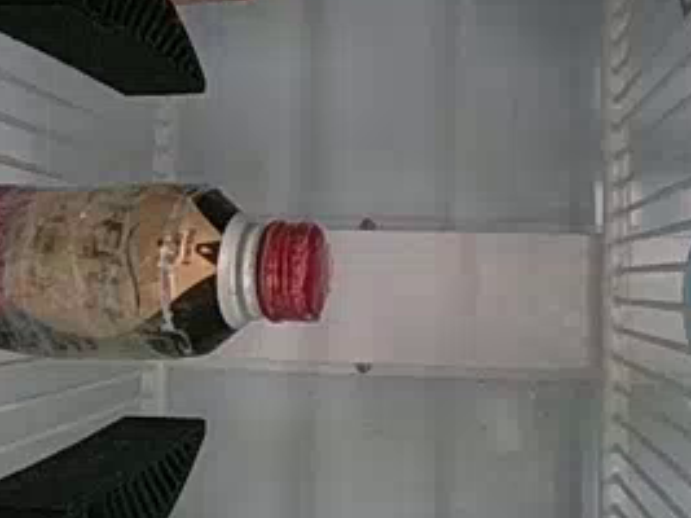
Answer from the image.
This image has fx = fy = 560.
Need the farther of the spot at 115,37 and the spot at 34,200 from the camera.
spot at 34,200
distance camera the spot at 148,148
I need it in metres.
0.383
The spot at 399,211 or the spot at 34,9: which one is farther away from the camera?
spot at 399,211
Which one's nearer, the spot at 358,203 or the spot at 609,306?
spot at 609,306
